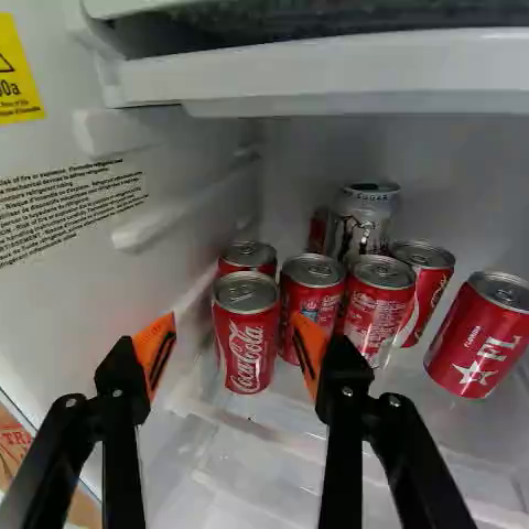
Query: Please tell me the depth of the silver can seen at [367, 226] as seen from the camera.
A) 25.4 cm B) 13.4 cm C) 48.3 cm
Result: A)
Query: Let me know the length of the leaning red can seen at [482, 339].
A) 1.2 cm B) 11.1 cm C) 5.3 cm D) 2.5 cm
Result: B)
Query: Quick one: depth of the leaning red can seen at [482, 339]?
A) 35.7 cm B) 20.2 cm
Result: B)
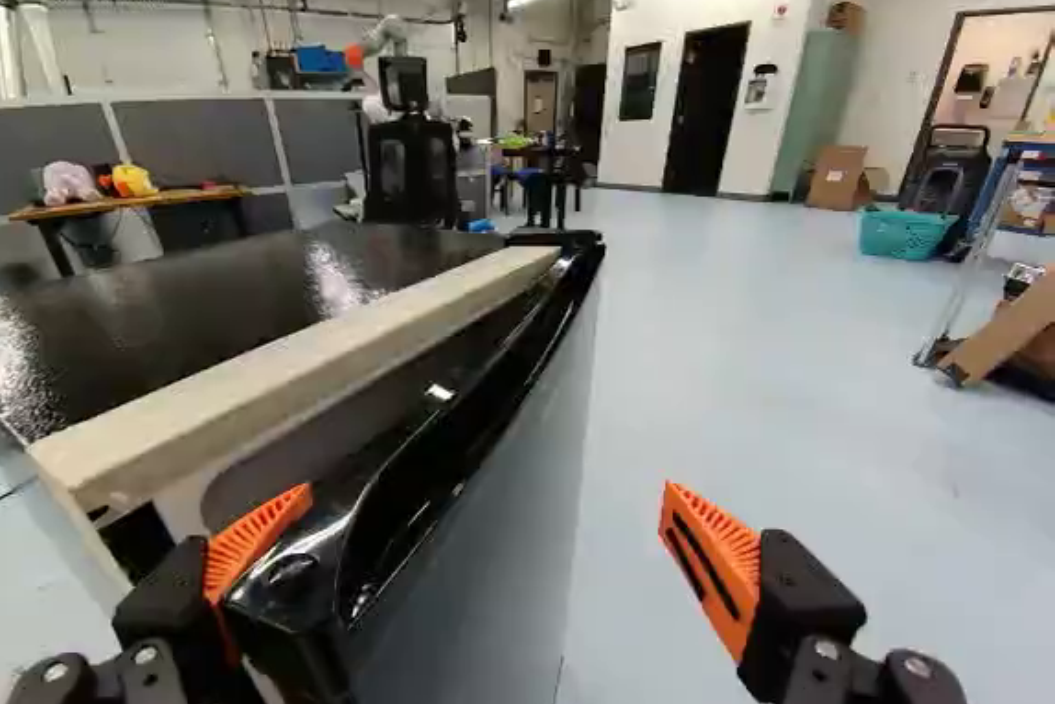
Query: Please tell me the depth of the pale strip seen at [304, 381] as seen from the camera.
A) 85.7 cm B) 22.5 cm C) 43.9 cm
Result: B)
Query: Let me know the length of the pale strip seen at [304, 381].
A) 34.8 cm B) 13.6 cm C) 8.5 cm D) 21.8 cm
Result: A)
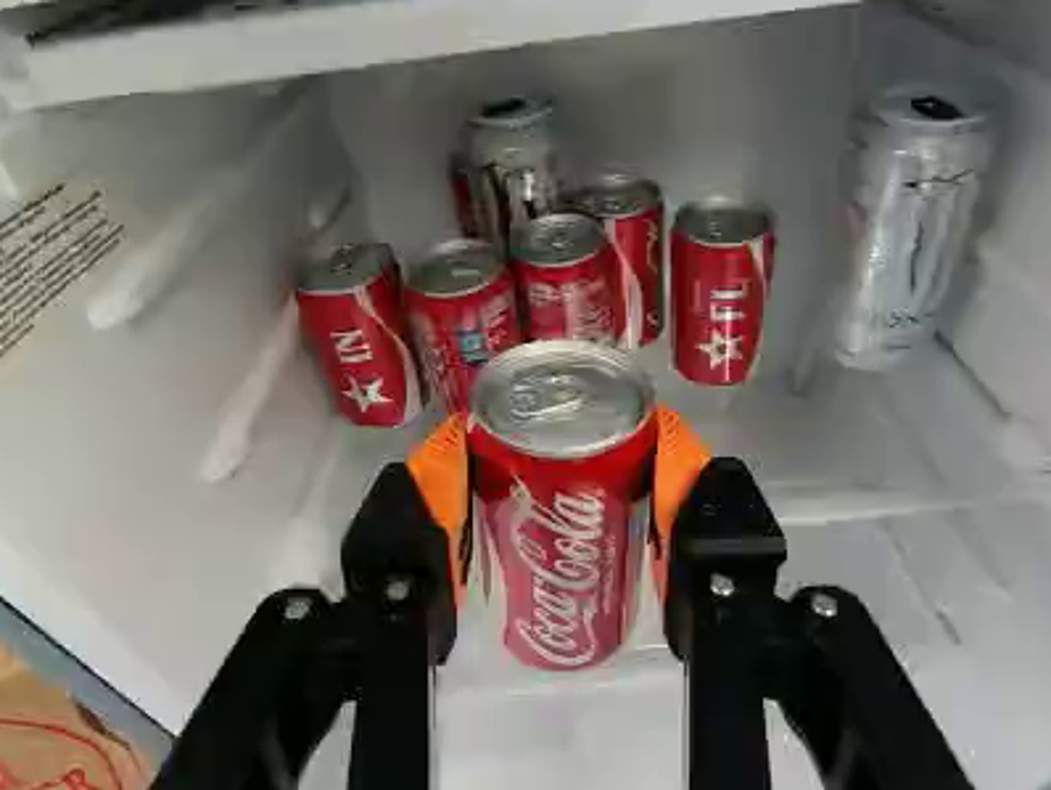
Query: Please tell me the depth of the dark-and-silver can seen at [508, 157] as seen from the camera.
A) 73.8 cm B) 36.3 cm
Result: B)
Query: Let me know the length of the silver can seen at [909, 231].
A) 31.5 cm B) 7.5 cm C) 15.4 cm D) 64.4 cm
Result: C)
